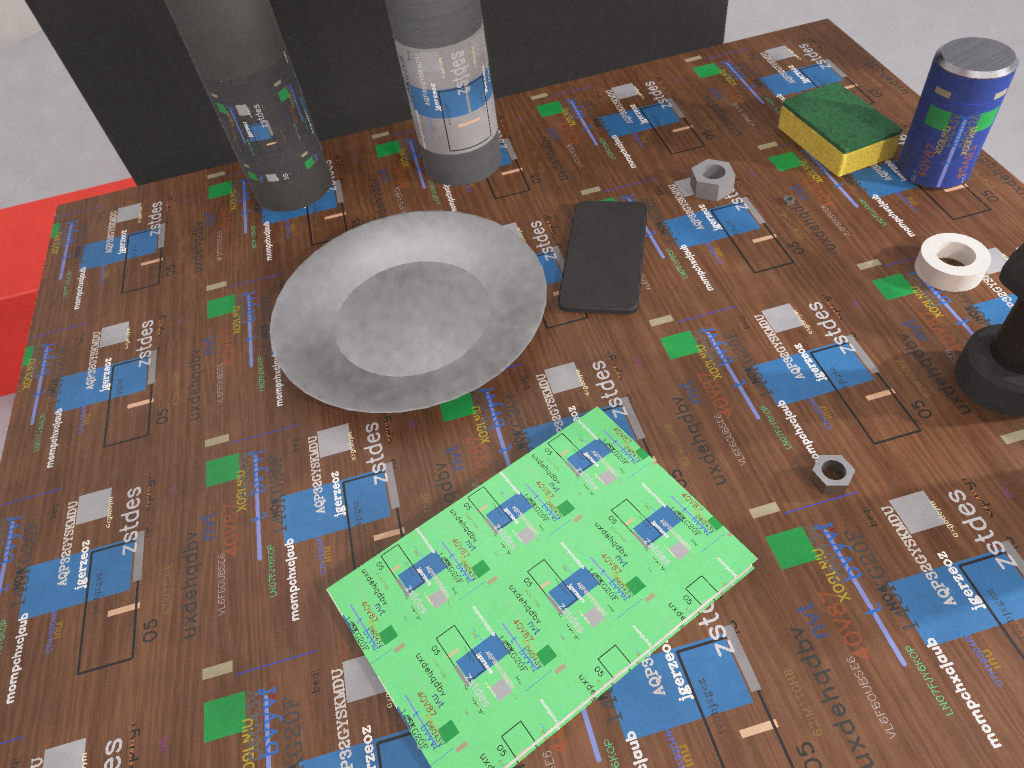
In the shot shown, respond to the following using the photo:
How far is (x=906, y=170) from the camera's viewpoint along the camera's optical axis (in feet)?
2.402

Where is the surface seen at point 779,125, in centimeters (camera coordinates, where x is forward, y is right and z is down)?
(81.1, 29.1, -28.1)

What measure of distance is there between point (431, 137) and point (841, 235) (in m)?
0.417

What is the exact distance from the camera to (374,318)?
69.7 cm

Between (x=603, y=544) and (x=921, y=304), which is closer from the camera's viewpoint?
(x=603, y=544)

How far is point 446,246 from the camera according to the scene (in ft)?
2.431

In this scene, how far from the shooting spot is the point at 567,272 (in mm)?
701

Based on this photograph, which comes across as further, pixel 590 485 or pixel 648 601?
pixel 590 485

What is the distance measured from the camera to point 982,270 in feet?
2.071

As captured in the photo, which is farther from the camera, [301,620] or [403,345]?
[403,345]

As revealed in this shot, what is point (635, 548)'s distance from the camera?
0.513m

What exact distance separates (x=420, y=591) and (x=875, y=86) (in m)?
0.753

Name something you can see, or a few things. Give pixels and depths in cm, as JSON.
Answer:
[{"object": "plate", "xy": [408, 311], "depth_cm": 69.8}, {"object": "phone", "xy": [604, 258], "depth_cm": 70.7}]

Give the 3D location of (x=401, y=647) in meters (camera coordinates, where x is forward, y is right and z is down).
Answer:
(0.488, -0.072, 0.173)

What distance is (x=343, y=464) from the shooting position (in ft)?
1.977

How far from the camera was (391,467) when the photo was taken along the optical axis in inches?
23.46

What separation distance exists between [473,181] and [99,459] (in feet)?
1.499

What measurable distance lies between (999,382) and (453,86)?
0.535 m
